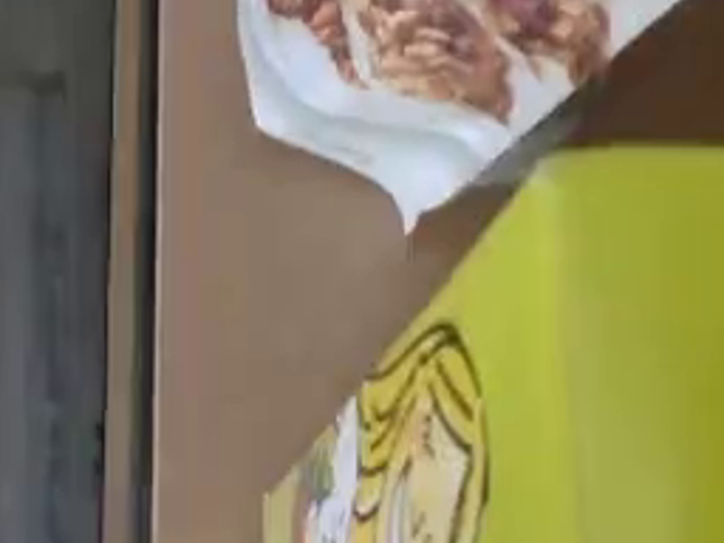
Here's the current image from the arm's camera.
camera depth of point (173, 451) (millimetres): 290
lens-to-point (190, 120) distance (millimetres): 312
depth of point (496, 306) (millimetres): 162
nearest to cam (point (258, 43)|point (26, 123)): point (258, 43)
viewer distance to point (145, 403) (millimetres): 309
